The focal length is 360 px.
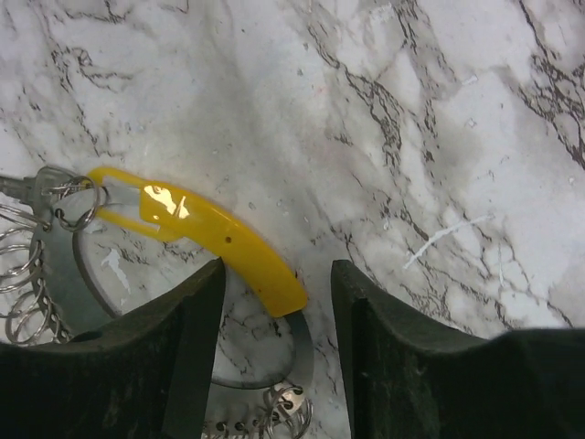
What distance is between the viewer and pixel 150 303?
0.096 metres

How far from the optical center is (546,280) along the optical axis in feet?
0.494

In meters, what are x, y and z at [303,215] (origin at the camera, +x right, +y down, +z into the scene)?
(0.004, -0.002, 0.151)

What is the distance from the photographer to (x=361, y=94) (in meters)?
0.147

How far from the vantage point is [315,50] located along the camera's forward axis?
0.479 ft

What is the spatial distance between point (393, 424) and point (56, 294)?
0.151m

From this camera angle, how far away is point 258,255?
14.9 cm

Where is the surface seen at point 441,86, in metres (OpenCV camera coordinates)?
(0.060, -0.055, 0.146)

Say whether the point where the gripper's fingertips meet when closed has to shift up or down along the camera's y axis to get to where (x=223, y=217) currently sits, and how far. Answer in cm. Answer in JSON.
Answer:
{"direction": "up", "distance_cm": 2.0}

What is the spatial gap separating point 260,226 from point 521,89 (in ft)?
0.397

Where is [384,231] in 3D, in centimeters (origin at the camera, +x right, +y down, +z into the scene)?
(3.8, 0.4, 15.1)

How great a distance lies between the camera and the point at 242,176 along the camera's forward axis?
0.150m

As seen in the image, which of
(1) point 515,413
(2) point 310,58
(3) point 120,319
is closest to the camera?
(1) point 515,413

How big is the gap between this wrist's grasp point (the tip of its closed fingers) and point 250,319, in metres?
0.027

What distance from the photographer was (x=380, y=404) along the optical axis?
0.070m

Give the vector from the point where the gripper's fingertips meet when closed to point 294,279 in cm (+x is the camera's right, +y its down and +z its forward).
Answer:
(0.7, 0.6, 0.1)

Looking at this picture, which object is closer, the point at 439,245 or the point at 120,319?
the point at 120,319

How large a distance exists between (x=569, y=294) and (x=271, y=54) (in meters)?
0.160

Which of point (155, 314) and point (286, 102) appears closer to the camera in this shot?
point (155, 314)

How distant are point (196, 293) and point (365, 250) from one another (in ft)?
0.250

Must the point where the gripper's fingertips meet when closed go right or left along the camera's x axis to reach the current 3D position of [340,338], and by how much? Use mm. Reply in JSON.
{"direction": "right", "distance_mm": 23}

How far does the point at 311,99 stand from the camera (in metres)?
0.147

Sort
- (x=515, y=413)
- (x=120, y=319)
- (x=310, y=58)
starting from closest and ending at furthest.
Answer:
1. (x=515, y=413)
2. (x=120, y=319)
3. (x=310, y=58)

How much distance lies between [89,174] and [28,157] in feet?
0.089

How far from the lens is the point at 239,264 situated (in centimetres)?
15.0

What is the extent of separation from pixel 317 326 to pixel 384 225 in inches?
2.03
